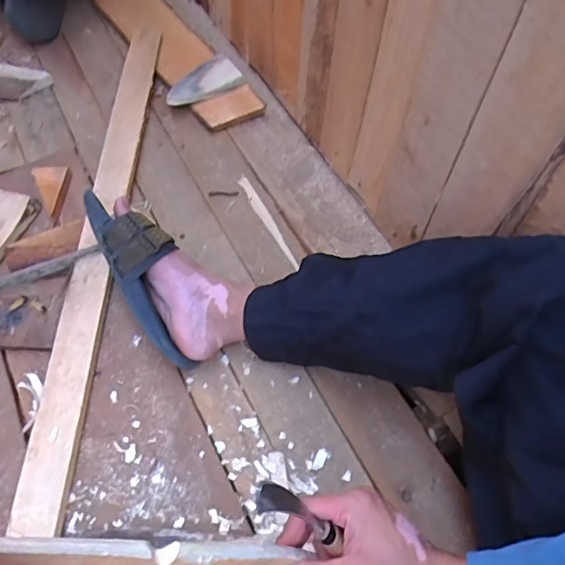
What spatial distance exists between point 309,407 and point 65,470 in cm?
29.8

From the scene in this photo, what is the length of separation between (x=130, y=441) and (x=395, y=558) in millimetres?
368

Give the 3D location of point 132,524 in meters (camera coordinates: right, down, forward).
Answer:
(-0.167, 0.271, 0.587)

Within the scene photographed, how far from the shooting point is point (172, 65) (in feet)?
3.523

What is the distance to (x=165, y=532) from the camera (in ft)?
1.913

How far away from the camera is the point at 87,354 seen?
2.200ft

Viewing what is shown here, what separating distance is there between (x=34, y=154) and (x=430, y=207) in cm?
69.3

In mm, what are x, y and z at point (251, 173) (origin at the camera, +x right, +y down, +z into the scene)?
(-53, -185, 896)

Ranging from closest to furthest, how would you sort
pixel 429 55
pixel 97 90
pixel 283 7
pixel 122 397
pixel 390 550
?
pixel 390 550
pixel 429 55
pixel 122 397
pixel 283 7
pixel 97 90

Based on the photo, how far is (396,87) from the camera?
0.659 meters

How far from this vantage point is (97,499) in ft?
1.988

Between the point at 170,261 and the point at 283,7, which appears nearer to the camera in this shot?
the point at 170,261

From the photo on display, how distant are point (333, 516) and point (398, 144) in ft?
1.553

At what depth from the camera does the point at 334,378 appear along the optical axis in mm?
691

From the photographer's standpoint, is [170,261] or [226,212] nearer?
[170,261]

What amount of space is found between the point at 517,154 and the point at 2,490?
2.183 ft

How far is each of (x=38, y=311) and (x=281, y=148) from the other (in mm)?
484

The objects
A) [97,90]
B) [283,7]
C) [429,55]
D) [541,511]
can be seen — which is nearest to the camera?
[541,511]

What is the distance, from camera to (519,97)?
488mm

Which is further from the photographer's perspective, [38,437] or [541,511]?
[38,437]

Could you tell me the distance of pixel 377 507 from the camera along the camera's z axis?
411 millimetres

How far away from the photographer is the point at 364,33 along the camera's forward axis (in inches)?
26.86

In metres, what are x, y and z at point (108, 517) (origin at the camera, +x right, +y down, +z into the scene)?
(-0.198, 0.267, 0.597)
